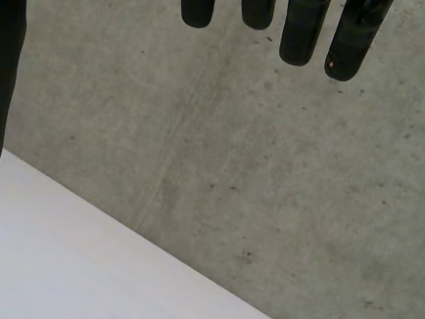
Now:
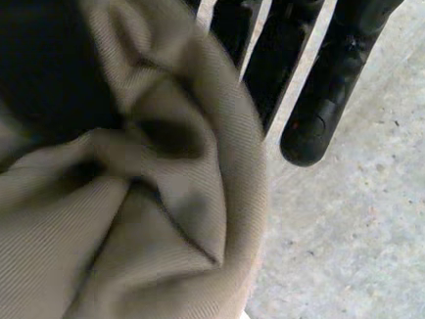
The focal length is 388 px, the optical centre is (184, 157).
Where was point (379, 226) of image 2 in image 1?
[284, 140]
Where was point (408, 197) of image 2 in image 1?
[300, 104]
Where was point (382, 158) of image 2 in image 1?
[267, 75]
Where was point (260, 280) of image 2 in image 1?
[197, 232]
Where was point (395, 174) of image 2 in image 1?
[282, 87]
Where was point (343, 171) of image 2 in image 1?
[236, 100]
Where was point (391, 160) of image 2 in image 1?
[275, 75]
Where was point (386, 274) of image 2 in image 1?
[303, 182]
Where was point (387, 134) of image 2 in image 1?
[264, 52]
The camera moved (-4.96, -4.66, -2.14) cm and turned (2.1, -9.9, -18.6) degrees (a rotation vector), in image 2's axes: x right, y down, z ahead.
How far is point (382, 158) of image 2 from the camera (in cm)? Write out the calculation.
Same point in image 1: (267, 75)
Lens distortion: small
Corrected for the turn = (267, 75) rotated by (-2.1, 9.9, 18.6) degrees = (360, 129)
Parallax in y = 129 - 158 = -29 px
Pixels from centre = 129 - 157 = -28 px
Depth = (focal length * move down - pixels from centre * move ahead) / parallax = (388 * (-4.66) - (-28) * (-2.14)) / (-29) = (-1808.08 - 59.92) / (-29) = -1868 / (-29) = 64.4 cm
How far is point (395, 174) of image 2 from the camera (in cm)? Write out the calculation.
Same point in image 1: (282, 87)
Lens distortion: small
Corrected for the turn = (282, 87) rotated by (-2.1, 9.9, 18.6) degrees = (372, 145)
Parallax in y = 145 - 174 = -29 px
Pixels from centre = 145 - 157 = -12 px
Depth = (focal length * move down - pixels from centre * move ahead) / parallax = (388 * (-4.66) - (-12) * (-2.14)) / (-29) = (-1808.08 - 25.68) / (-29) = -1833.76 / (-29) = 63.2 cm
